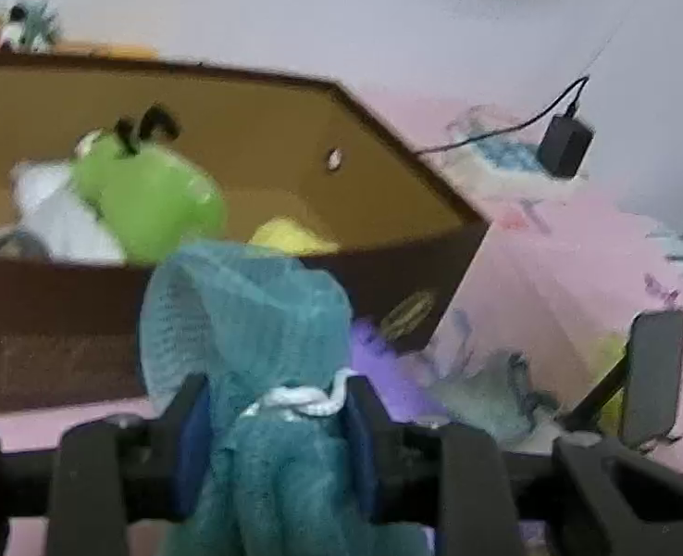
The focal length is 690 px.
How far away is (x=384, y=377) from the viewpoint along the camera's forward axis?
0.353 meters

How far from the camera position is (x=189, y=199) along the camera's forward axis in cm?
40.0

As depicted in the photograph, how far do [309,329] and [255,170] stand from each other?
43.2 cm

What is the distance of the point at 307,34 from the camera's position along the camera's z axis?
77.5cm

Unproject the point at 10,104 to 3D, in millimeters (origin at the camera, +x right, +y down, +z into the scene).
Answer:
(-218, -113, 408)

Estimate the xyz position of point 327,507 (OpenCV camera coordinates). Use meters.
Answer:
(-0.002, 0.040, 0.117)

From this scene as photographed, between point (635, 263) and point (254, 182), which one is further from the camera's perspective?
point (635, 263)

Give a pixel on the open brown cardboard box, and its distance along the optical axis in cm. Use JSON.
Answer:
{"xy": [48, 320], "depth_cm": 28.2}

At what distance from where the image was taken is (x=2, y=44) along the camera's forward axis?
0.536 metres

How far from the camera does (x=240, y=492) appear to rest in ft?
0.396

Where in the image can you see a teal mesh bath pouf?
(259, 337)

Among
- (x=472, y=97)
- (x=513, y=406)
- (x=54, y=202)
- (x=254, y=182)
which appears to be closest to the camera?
(x=513, y=406)

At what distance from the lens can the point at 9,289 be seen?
0.261 meters

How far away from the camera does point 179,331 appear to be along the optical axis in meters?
0.147

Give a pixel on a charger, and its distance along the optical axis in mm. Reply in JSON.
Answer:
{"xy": [565, 144], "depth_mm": 736}

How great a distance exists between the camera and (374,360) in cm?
36.0

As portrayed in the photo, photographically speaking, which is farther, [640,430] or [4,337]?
[640,430]

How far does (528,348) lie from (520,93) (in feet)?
1.825

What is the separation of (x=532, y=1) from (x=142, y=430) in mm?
910

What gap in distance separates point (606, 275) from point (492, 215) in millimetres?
138

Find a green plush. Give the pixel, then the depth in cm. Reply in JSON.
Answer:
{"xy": [143, 189], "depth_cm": 39.8}
